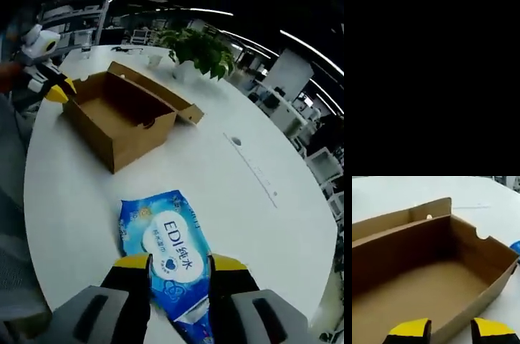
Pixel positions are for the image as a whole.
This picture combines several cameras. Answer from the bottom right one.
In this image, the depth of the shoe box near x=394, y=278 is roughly 28 cm.
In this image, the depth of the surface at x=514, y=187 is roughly 357 cm.
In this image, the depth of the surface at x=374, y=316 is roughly 22 cm.
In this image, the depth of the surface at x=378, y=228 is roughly 37 cm.
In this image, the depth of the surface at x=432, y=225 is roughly 28 cm.
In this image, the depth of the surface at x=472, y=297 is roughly 26 cm.
